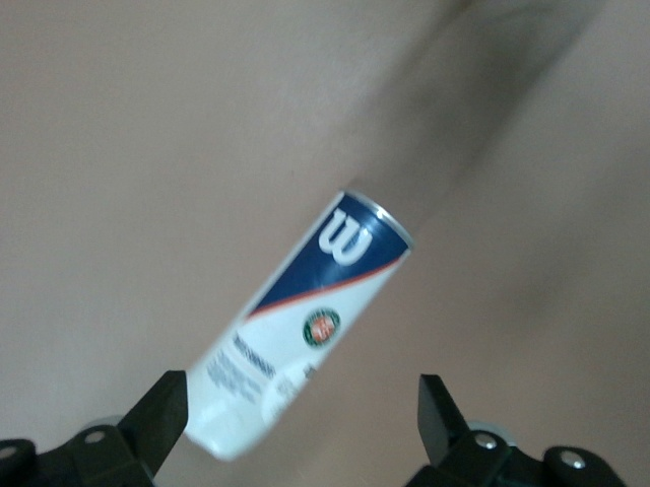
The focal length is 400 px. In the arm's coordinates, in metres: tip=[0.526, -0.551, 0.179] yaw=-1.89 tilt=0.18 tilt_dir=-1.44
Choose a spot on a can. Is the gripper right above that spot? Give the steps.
Can: pixel (265, 357)
Going straight down, the gripper lands at: (287, 335)
Gap right in the picture ≈ -0.016 m
Gap up in the picture ≈ -0.015 m
Picture right, in the arm's axes = (cos(yaw), sin(yaw)) = (cos(-1.89), sin(-1.89)) = (-0.314, -0.949)
Picture up, in the arm's axes = (-sin(yaw), cos(yaw)) = (0.949, -0.314)
Move = gap right · picture right + gap up · picture up = -0.016 · (-0.314, -0.949) + (-0.015) · (0.949, -0.314) = (-0.009, 0.020) m
Goal = tip + move = (0.526, -0.551) + (-0.009, 0.020) = (0.517, -0.531) m
Distance to move = √((-0.009)² + 0.020²) = 0.022 m
Lined up (within 0.02 m)? 0.022 ≥ 0.02, so no
